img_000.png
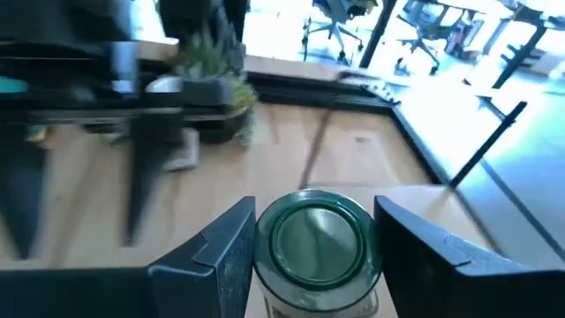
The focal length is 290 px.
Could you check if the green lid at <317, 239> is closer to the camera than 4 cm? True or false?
False

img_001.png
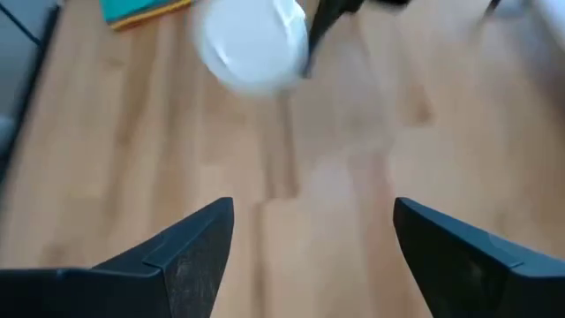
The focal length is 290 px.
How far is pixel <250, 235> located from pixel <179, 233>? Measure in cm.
About 16.5 cm

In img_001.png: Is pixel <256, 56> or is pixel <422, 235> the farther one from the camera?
Pixel <256, 56>

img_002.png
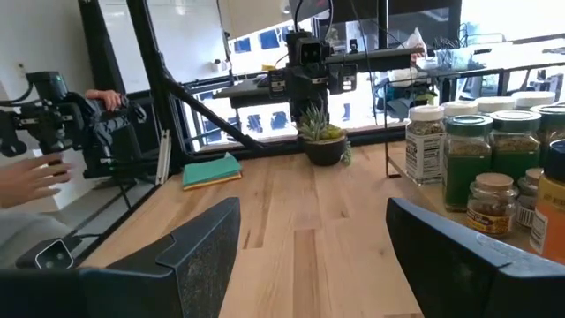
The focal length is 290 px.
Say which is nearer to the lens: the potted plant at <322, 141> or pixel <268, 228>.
Pixel <268, 228>

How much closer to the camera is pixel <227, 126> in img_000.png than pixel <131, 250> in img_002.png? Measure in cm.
6.2 cm

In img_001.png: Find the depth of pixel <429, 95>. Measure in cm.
About 25.9 cm

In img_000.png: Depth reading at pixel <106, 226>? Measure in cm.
About 28.5 cm

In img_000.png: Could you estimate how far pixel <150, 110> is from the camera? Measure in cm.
About 17.3 cm

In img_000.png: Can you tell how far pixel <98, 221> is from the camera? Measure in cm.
About 28.7 cm

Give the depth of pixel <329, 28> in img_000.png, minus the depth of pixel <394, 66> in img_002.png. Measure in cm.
177.2 cm

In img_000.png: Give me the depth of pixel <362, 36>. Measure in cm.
About 285.9 cm

